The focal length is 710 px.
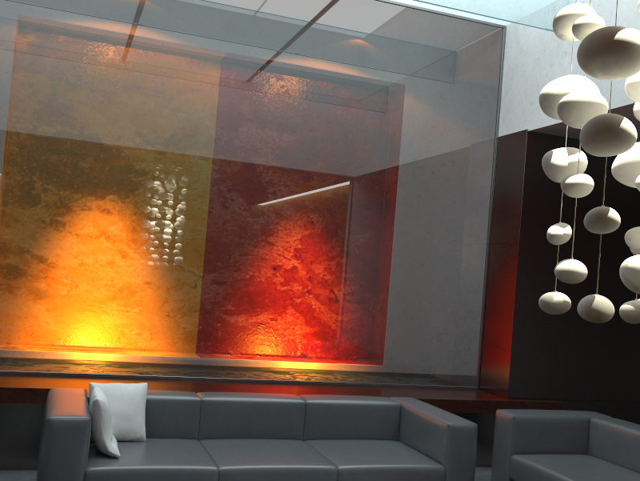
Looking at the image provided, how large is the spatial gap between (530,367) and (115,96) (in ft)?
14.0

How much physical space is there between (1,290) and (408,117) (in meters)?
3.79

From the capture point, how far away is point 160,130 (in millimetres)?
5781

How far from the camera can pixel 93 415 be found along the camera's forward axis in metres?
4.05

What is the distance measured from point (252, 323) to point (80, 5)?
9.60 ft

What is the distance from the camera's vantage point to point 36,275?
17.8 ft

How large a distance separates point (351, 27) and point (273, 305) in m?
2.57

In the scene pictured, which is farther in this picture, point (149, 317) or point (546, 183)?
point (546, 183)

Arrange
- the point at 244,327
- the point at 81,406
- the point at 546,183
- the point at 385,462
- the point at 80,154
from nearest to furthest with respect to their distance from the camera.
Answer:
the point at 81,406, the point at 385,462, the point at 80,154, the point at 244,327, the point at 546,183

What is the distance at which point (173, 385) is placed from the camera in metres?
5.50

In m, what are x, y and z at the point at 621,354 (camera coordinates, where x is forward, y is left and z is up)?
(6.76, -2.84, -1.07)

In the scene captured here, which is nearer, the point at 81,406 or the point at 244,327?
the point at 81,406

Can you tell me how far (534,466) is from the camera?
490 centimetres

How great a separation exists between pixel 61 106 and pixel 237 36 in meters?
1.58

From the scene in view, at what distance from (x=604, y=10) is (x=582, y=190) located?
4.59 m

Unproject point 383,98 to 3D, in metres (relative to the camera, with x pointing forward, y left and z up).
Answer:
(6.49, -0.58, 1.29)

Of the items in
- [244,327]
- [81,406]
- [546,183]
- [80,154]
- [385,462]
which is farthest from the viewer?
[546,183]

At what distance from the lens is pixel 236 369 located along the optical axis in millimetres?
5965

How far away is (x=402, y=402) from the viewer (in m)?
5.30

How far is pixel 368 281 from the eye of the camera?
640cm

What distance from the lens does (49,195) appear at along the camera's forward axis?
18.0 ft

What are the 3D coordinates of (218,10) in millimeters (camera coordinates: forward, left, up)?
(5970, 855, 1930)

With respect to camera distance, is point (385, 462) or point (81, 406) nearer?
point (81, 406)
